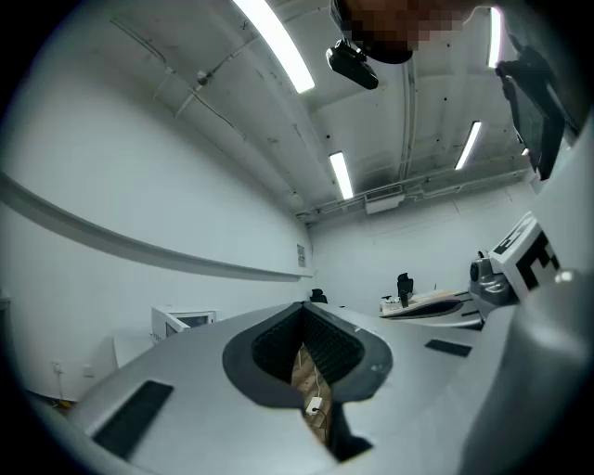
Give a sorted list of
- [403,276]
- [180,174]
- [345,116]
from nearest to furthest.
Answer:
[180,174] < [345,116] < [403,276]

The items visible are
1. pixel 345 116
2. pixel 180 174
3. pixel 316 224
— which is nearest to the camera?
pixel 180 174

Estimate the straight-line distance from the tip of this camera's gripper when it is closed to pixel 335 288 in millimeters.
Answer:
3452

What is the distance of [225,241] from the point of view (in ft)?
4.857

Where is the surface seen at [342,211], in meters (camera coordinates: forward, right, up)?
(3.564, 1.147, 0.632)

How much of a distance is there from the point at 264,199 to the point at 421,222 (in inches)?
138.56

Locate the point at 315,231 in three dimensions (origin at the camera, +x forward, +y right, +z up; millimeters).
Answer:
(3848, 462, 124)

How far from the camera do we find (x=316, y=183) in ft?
8.944

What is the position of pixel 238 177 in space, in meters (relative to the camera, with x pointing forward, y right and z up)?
(1.889, -0.877, 0.862)

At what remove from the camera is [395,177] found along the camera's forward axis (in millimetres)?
2676

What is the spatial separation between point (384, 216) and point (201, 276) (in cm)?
373.1

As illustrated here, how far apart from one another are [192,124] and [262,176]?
130.0 centimetres

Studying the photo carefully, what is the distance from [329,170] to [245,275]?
2.203 metres

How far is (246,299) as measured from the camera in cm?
167.3

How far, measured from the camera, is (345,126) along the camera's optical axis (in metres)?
1.710

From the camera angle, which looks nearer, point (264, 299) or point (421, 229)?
point (264, 299)

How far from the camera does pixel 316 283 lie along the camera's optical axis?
3444 mm

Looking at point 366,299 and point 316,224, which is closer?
point 366,299

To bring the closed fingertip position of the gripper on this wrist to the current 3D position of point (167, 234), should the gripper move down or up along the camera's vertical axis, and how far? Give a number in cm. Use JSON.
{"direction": "up", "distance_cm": 6.7}

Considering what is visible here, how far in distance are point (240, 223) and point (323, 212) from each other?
2013mm

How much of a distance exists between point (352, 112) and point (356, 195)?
1.478 metres

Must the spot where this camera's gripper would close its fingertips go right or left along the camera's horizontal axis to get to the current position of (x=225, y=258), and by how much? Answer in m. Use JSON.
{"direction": "left", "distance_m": 0.806}

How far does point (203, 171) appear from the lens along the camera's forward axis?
1363 millimetres

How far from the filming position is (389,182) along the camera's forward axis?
2.817 meters

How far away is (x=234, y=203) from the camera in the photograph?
172.5 centimetres

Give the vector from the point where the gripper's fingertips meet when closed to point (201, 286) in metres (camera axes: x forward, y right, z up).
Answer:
(1.106, -0.990, -0.460)
